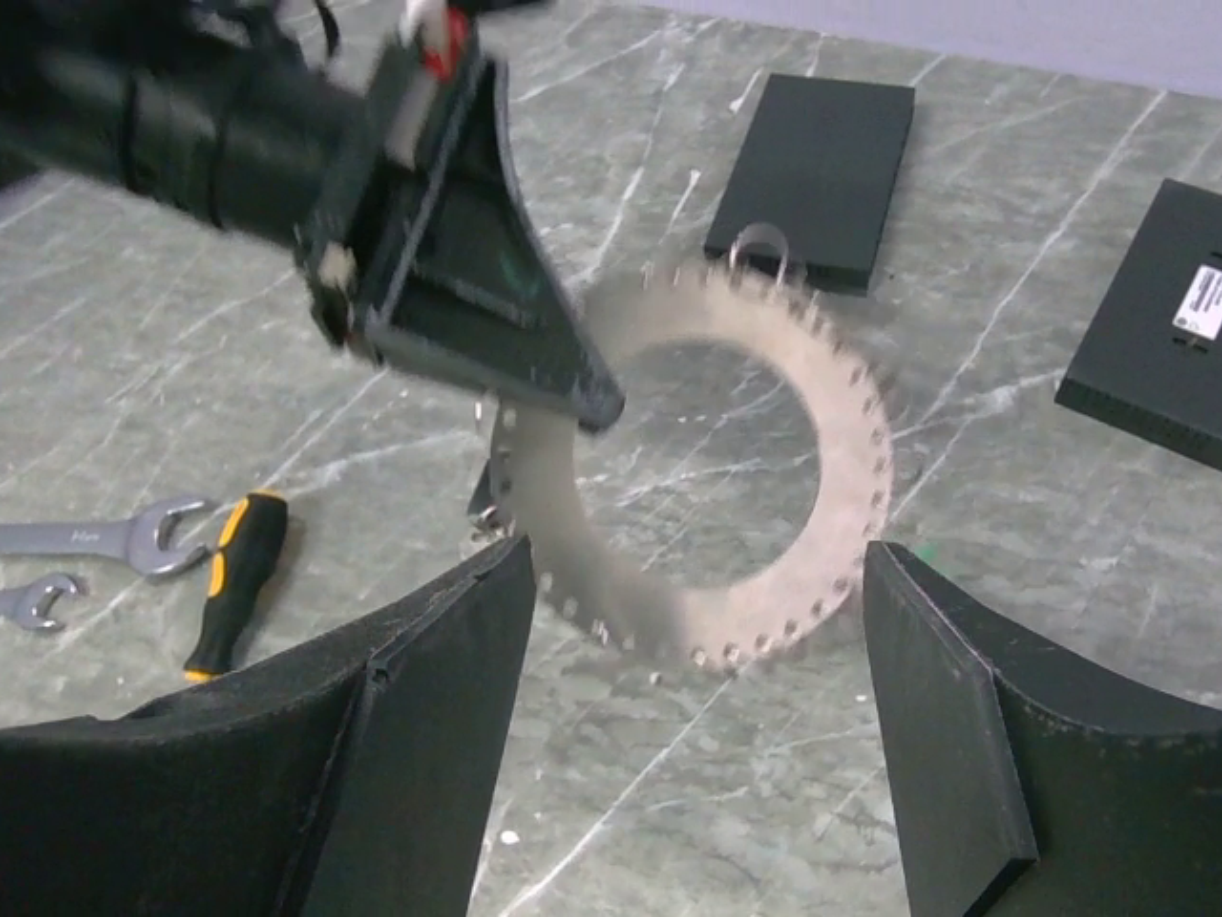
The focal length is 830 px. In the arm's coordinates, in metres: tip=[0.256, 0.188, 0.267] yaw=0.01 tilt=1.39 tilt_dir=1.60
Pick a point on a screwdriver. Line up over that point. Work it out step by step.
Screwdriver: at (247, 554)
Going straight down, the gripper lands at: (798, 781)
Offset right in the picture ≈ -0.281 m
Offset up in the picture ≈ 0.112 m
Picture right, in the arm's axes = (cos(yaw), sin(yaw)) = (cos(0.01), sin(0.01)) = (1.000, 0.010)
Picture up, in the arm's axes = (-sin(yaw), cos(yaw)) = (-0.010, 1.000)
Move = offset right · picture right + offset up · picture up = -0.281 · (1.000, 0.010) + 0.112 · (-0.010, 1.000) = (-0.282, 0.109) m
Target = tip + move = (0.256, 0.188) + (-0.282, 0.109) = (-0.026, 0.297) m
Distance to move = √((-0.282)² + 0.109²) = 0.302 m
Lined up already (within 0.02 m)? 0.302 ≥ 0.02, so no
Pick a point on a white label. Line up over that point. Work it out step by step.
White label: at (1213, 291)
Going straight down, the gripper lands at: (798, 781)
Offset right in the picture ≈ 0.234 m
Offset up in the picture ≈ 0.239 m
Picture right, in the arm's axes = (cos(yaw), sin(yaw)) = (cos(0.01), sin(0.01)) = (1.000, 0.010)
Picture up, in the arm's axes = (-sin(yaw), cos(yaw)) = (-0.010, 1.000)
Move = offset right · picture right + offset up · picture up = 0.234 · (1.000, 0.010) + 0.239 · (-0.010, 1.000) = (0.232, 0.241) m
Target = tip + move = (0.256, 0.188) + (0.232, 0.241) = (0.488, 0.429) m
Distance to move = √(0.232² + 0.241²) = 0.335 m
Lined up already (within 0.02 m)? 0.335 ≥ 0.02, so no
